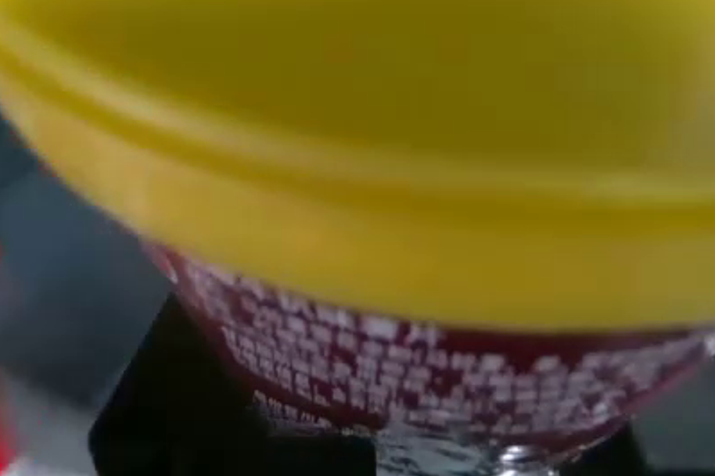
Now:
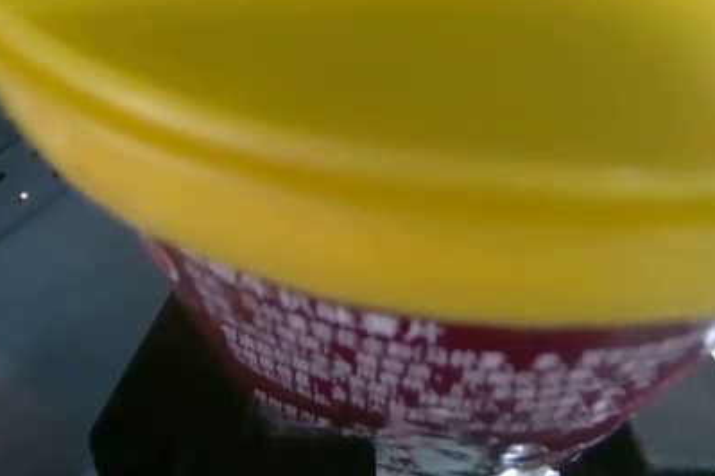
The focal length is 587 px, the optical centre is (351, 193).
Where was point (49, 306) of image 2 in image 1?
[71, 236]
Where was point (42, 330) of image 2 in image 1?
[65, 257]
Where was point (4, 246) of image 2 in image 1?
[28, 179]
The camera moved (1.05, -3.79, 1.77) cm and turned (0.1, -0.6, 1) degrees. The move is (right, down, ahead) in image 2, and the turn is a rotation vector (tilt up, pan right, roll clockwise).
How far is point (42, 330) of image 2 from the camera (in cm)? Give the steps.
Same point in image 1: (65, 257)
Lens distortion: small
Corrected for the turn = (65, 257) rotated by (-0.1, 0.6, -1) degrees = (74, 263)
Parallax in y = 263 - 330 = -67 px
Pixels from centre = 263 - 193 = 70 px
Depth = (focal length * move down - pixels from centre * move ahead) / parallax = (587 * (-3.79) - 70 * 1.77) / (-67) = (-2224.73 - 123.9) / (-67) = -2348.63 / (-67) = 35.1 cm
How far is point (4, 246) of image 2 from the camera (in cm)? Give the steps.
Same point in image 1: (28, 179)
Lens distortion: small
Corrected for the turn = (28, 179) rotated by (-0.1, 0.6, -1) degrees = (36, 186)
Parallax in y = 186 - 246 = -60 px
Pixels from centre = 186 - 193 = -7 px
Depth = (focal length * move down - pixels from centre * move ahead) / parallax = (587 * (-3.79) - (-7) * 1.77) / (-60) = (-2224.73 - (-12.39)) / (-60) = -2212.34 / (-60) = 36.9 cm
